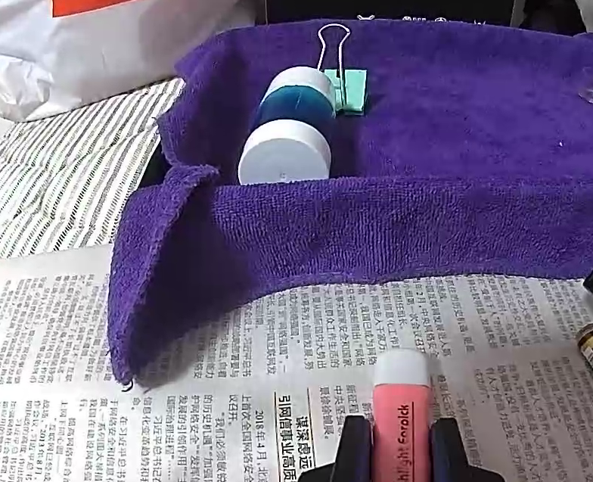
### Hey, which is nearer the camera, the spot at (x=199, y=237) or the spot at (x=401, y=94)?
the spot at (x=199, y=237)

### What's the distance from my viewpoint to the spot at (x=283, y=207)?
5.7 inches

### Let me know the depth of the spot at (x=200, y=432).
4.9 inches

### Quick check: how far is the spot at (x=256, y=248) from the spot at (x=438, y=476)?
3.6 inches

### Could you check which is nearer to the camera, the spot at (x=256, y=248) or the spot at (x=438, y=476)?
the spot at (x=438, y=476)

